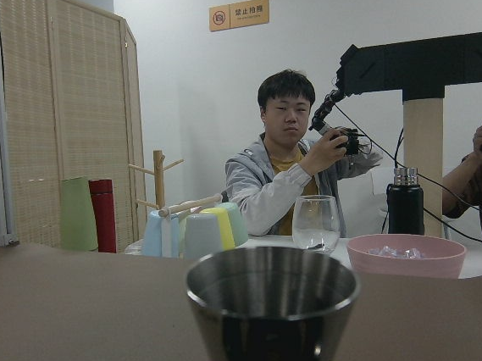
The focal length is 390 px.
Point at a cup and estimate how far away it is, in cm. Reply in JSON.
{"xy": [247, 330], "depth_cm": 17.6}
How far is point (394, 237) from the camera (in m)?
0.787
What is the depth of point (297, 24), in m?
2.399
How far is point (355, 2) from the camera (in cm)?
228.0
